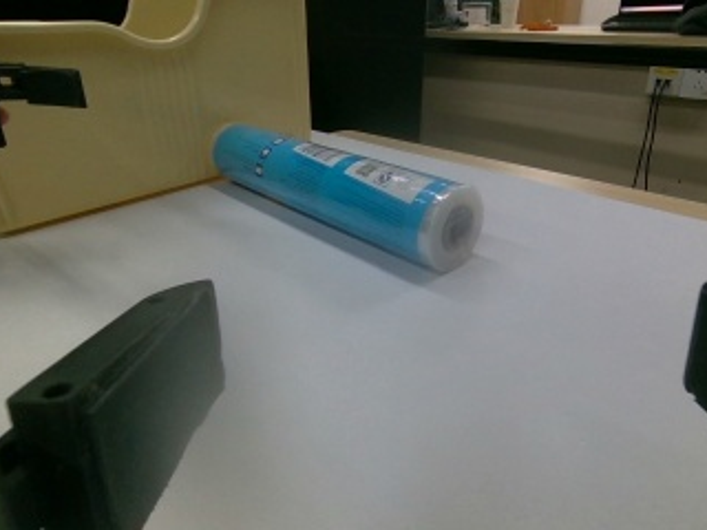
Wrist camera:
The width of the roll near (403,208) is 0.055 m.
